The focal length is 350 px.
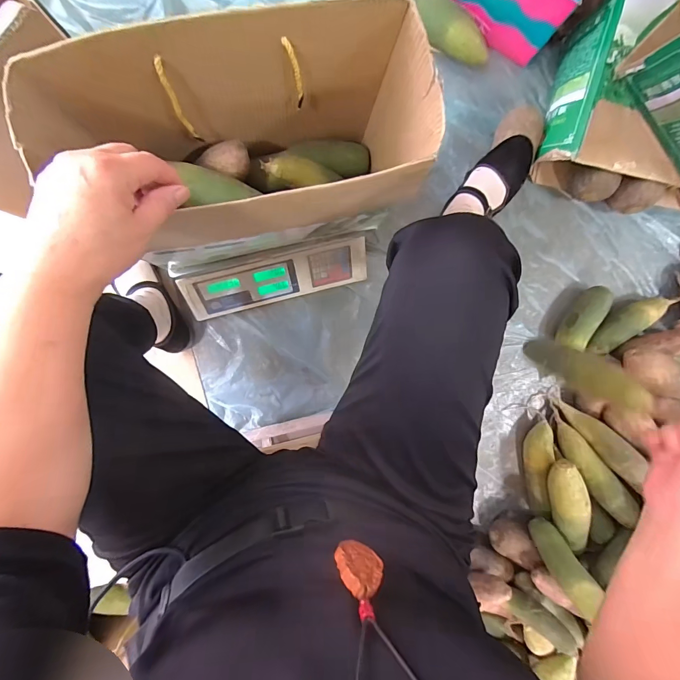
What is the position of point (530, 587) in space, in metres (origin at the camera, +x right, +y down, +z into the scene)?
(0.376, 0.495, 0.699)

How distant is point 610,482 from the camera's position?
66.9 centimetres

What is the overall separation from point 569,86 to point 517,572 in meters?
0.925

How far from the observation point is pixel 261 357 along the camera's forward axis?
0.693 metres

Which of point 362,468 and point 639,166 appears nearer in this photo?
point 362,468

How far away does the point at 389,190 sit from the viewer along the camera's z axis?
35.7 centimetres

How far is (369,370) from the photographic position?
0.366m

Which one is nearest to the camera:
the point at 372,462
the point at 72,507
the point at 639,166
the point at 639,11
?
the point at 72,507

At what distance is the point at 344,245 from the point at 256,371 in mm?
295

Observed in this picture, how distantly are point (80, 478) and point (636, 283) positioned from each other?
3.254 ft

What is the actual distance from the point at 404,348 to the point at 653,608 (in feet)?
1.012

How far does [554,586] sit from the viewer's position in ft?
2.164

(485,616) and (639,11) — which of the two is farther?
(485,616)

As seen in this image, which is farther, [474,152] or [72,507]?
[474,152]

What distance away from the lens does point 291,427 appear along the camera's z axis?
0.685 m

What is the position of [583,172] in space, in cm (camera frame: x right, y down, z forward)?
(45.1, -31.1, 69.0)

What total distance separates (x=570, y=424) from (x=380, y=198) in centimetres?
63.8

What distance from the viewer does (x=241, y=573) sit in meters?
0.270

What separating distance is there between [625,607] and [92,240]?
0.523m

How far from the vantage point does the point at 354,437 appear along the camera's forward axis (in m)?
0.384

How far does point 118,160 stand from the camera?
227 millimetres

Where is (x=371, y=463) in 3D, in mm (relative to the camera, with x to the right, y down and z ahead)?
(32, 130, 364)

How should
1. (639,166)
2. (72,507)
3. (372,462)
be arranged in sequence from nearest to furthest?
(72,507) < (372,462) < (639,166)
